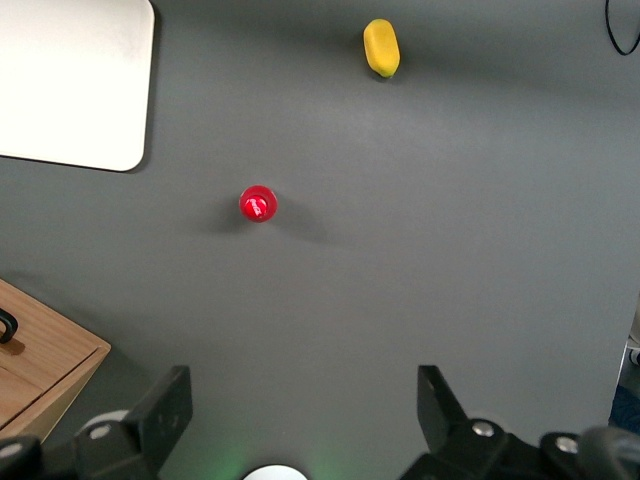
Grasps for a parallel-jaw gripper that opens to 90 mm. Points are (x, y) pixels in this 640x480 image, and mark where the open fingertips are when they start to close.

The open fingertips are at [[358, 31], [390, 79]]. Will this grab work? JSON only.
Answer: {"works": true}

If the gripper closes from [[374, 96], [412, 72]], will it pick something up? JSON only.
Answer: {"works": false, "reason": "misses"}

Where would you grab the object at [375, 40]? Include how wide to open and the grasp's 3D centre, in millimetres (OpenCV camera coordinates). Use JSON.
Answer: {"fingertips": [[362, 72], [395, 29]], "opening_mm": 89, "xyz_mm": [88, -307, 621]}

